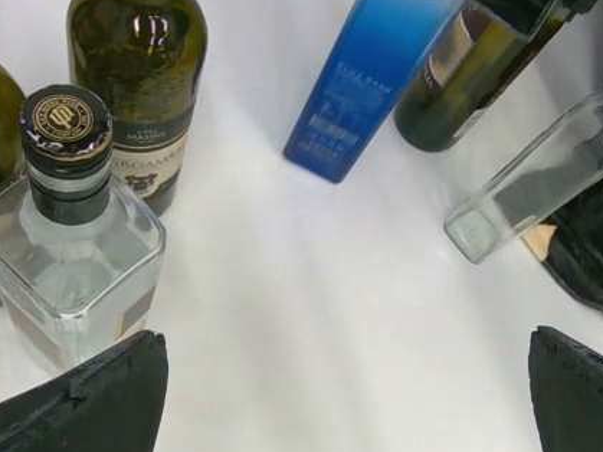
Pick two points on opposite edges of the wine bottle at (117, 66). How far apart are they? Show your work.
Real size ≈ 7.1 cm
Opposite edges: (69, 66), (202, 66)
Size in pixels = 202 − 69 = 133 px
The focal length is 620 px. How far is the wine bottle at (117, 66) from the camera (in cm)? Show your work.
Distance from the camera = focal length × real size ÷ size in pixels = 620 × 7.1 ÷ 133 = 33.1 cm
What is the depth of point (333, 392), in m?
0.496
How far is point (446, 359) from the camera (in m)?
0.544
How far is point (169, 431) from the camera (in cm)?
44.1
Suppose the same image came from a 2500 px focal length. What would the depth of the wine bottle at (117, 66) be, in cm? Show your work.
Distance from the camera = focal length × real size ÷ size in pixels = 2500 × 7.1 ÷ 133 = 133.5 cm
